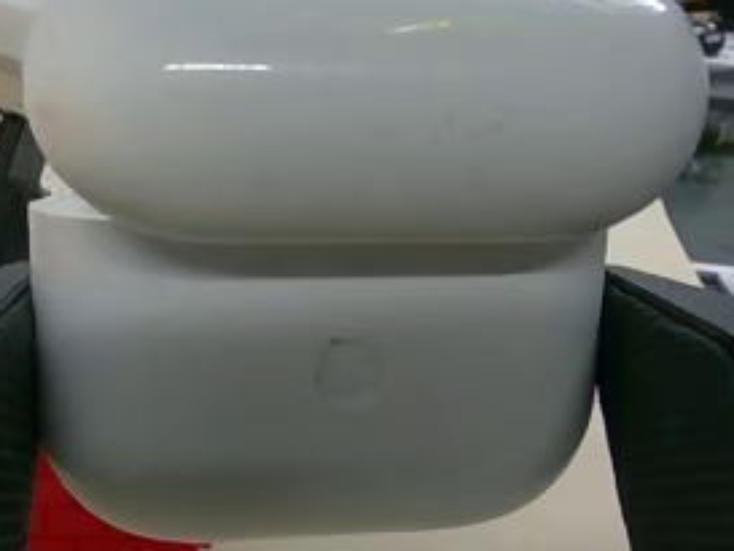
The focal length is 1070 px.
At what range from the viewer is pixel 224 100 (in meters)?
0.07

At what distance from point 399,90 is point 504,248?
17 millimetres

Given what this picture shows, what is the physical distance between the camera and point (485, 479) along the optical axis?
9.1 cm

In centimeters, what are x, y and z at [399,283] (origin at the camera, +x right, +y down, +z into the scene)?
(0.2, 0.1, 8.7)

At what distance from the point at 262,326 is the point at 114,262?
1.3 cm

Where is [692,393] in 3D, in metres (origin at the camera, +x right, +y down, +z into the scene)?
(0.024, 0.009, 0.083)

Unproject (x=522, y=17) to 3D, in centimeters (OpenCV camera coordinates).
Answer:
(1.2, -2.0, 8.2)

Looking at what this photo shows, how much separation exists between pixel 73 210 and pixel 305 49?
2.3 centimetres

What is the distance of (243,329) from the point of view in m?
0.08

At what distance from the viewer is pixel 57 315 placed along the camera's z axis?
0.09m

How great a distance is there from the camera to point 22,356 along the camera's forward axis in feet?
0.28

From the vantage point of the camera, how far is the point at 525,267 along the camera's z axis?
0.290ft

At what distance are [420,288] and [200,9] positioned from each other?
28 millimetres

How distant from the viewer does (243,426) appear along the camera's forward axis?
0.09 meters

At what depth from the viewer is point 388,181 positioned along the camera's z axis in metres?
0.08

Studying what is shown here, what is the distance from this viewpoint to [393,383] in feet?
0.29
